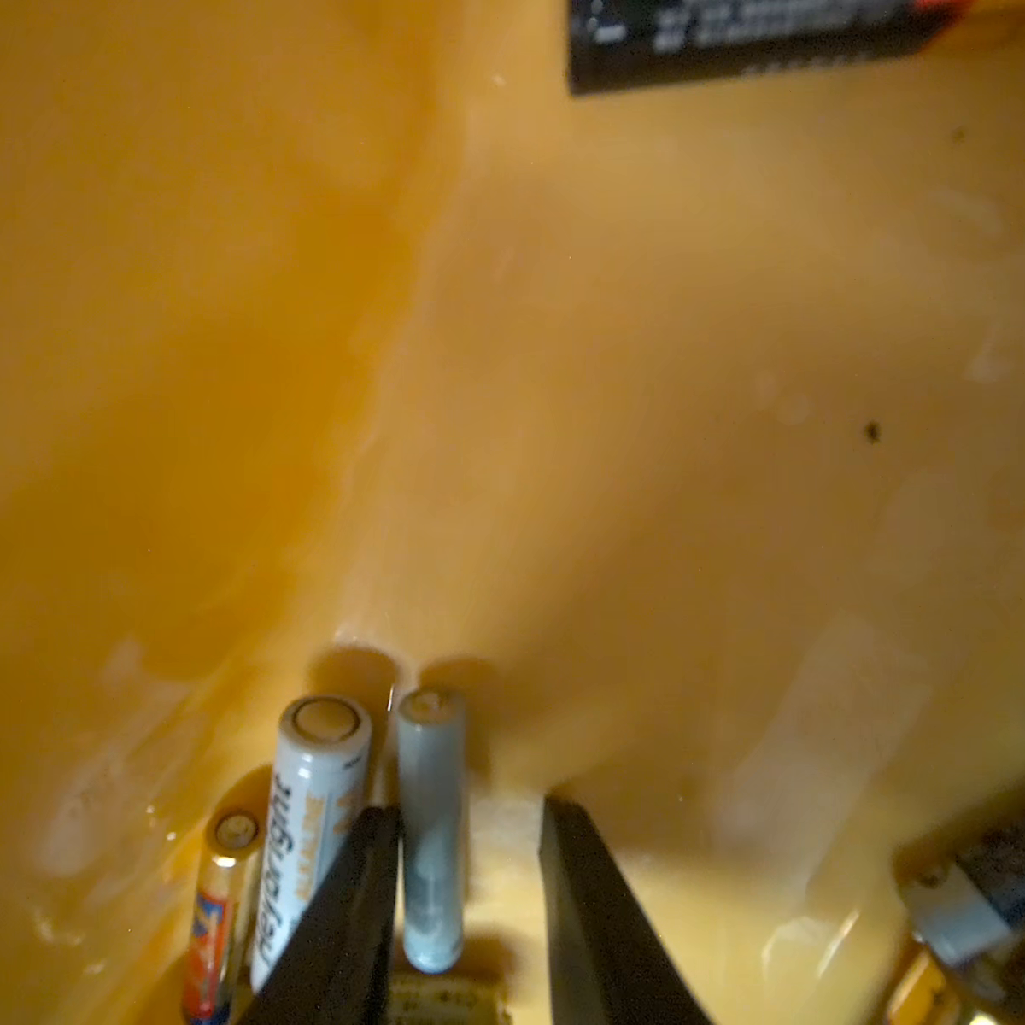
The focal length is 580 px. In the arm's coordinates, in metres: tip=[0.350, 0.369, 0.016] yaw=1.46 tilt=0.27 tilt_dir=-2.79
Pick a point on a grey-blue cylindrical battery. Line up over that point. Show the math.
Grey-blue cylindrical battery: pixel (431, 710)
Where the gripper would land: (464, 837)
Offset right in the image ≈ -0.006 m
Offset up in the image ≈ 0.023 m
Image right, in the arm's axes = (cos(yaw), sin(yaw)) = (cos(1.46), sin(1.46)) = (0.111, 0.994)
Image up, in the arm's axes = (-sin(yaw), cos(yaw)) = (-0.994, 0.111)
Move = offset right × image right + offset up × image up = -0.006 × (0.111, 0.994) + 0.023 × (-0.994, 0.111) = (-0.024, -0.003) m
Goal = tip + move = (0.350, 0.369) + (-0.024, -0.003) = (0.326, 0.366) m
Length of the move = √((-0.024)² + (-0.003)²) = 0.024 m
Lined up before moving (within 0.02 m)? 0.024 ≥ 0.02, so no
